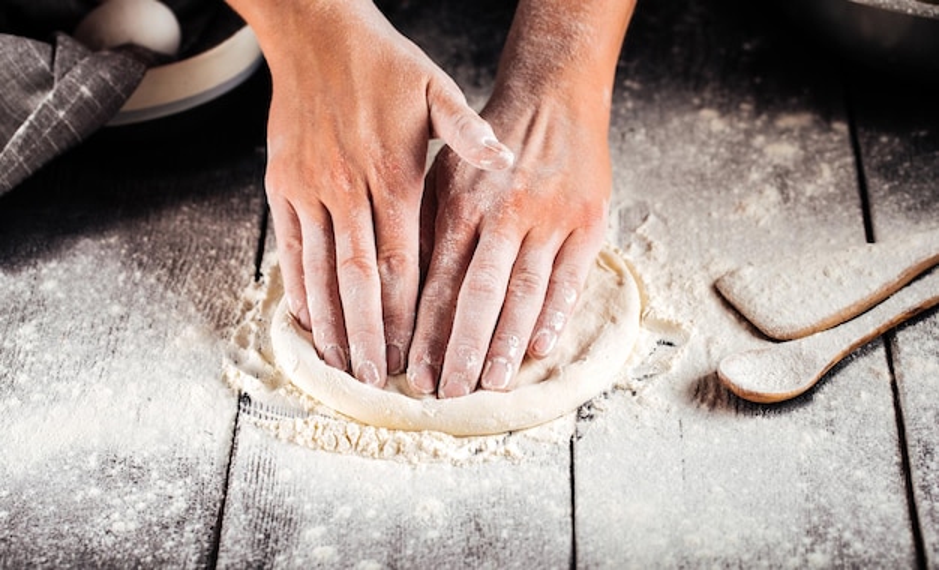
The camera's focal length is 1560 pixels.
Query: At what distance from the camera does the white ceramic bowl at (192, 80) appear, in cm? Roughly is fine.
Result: around 107 cm
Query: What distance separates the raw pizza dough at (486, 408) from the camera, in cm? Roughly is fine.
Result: around 88 cm
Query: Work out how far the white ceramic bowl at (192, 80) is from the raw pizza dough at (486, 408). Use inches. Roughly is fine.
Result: around 14 in
